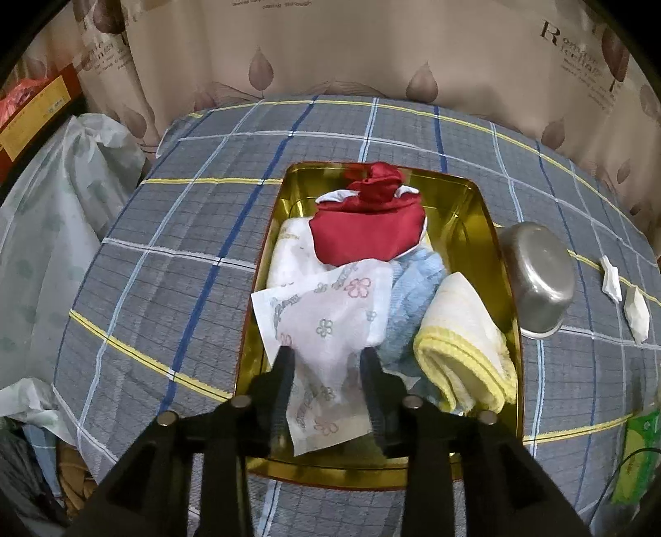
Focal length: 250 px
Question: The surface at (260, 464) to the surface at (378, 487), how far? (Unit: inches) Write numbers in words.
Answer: three inches

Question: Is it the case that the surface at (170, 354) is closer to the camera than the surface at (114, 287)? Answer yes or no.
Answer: yes

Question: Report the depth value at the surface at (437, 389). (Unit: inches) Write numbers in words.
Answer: five inches

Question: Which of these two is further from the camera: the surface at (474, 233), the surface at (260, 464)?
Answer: the surface at (474, 233)

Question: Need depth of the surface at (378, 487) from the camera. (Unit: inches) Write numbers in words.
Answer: four inches

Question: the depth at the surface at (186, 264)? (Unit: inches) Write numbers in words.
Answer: nine inches

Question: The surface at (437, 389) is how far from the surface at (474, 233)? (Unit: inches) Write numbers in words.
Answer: six inches

